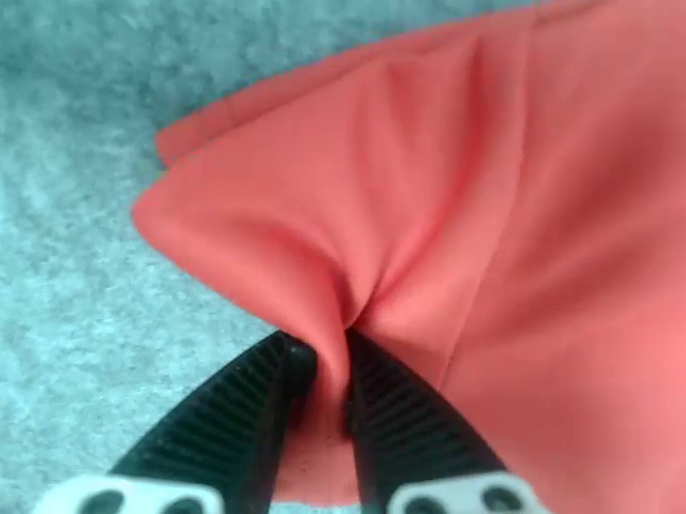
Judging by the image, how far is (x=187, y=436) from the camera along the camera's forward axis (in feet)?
0.290

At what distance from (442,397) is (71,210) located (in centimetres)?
9.0

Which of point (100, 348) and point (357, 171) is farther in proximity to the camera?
point (100, 348)

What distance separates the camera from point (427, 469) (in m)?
0.083

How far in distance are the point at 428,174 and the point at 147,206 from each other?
0.059 metres

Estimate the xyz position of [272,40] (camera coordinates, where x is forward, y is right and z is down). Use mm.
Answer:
(88, -15, -40)

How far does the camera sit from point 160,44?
8.9 centimetres

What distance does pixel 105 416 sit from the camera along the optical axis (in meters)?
0.137

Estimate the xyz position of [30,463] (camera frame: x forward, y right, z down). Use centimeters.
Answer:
(14.8, -9.9, 6.3)

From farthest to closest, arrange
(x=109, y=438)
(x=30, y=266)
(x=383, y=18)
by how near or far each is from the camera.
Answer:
(x=109, y=438) → (x=30, y=266) → (x=383, y=18)

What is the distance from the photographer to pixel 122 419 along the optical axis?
0.138 metres

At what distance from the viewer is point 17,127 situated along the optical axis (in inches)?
3.80

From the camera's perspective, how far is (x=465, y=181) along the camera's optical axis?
101 millimetres

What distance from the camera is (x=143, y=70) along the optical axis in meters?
0.091

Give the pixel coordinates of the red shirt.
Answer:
(483,214)

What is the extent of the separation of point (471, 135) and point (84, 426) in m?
0.132

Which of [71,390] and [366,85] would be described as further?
[71,390]

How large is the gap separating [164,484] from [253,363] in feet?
0.115
